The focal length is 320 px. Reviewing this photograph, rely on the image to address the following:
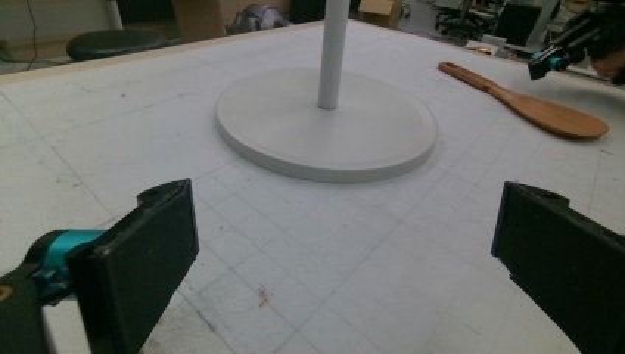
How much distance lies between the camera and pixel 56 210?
0.190 metres

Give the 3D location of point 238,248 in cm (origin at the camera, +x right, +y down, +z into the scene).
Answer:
(-4.1, 4.0, 17.9)

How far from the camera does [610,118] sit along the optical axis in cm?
39.2

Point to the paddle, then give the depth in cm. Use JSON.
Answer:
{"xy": [525, 103], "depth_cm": 38.1}

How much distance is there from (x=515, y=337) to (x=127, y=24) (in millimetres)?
2119

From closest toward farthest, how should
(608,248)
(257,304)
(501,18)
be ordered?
(608,248) < (257,304) < (501,18)

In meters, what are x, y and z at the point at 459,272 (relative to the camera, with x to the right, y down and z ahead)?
(0.083, 0.054, 0.179)

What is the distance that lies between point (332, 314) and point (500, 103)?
37.1 centimetres

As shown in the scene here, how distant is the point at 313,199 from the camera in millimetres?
220

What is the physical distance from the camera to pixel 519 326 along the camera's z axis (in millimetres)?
154

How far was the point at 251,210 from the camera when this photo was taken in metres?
0.205

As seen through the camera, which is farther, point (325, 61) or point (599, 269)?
point (325, 61)

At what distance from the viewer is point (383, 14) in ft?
7.256

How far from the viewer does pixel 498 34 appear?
276.8cm

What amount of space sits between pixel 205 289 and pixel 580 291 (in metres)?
0.143

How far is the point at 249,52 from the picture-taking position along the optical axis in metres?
0.469

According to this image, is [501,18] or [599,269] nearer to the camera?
[599,269]

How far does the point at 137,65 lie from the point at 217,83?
109 millimetres
